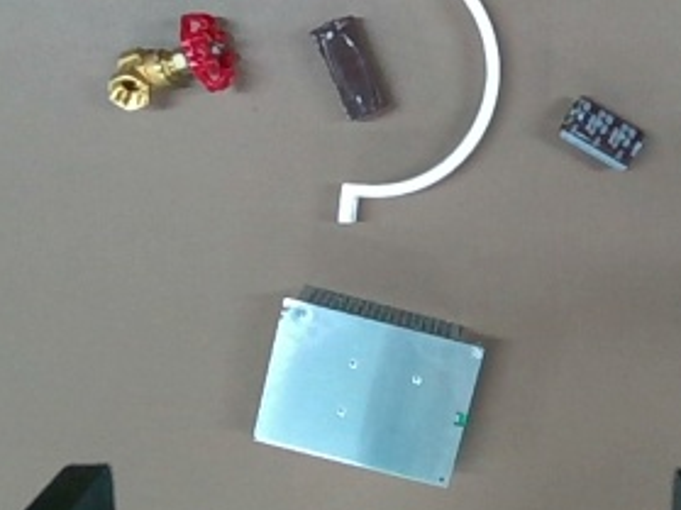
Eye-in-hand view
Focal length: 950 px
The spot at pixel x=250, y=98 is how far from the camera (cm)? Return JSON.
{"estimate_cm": 62.2}
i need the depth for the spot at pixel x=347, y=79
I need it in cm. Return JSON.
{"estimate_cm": 58.7}
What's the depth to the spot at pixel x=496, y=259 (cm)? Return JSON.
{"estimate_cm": 62.2}
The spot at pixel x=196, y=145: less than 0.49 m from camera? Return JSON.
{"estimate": false}
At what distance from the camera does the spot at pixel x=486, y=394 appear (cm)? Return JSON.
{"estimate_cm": 64.5}
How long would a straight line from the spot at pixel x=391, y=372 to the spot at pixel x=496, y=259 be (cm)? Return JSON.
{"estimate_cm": 10.0}
